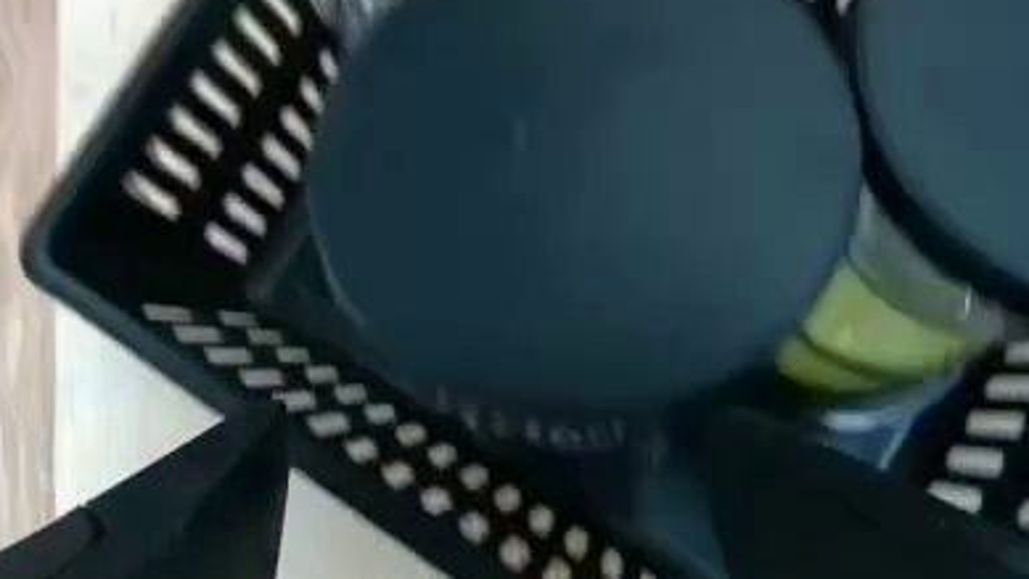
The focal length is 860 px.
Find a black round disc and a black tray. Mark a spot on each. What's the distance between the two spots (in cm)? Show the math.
Black round disc: at (588, 165), depth ≈ 7.1 cm
Black tray: at (165, 247), depth ≈ 15.4 cm
Difference across the image ≈ 5.9 cm
Depth difference = 15.4 - 7.1 = 8.3 cm
Total distance = sqrt(difference across the image^2 + depth difference^2) = sqrt(5.9^2 + 8.3^2) = 10.2 cm
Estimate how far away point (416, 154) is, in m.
0.074
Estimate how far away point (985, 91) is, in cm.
6.5
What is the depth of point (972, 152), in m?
0.065
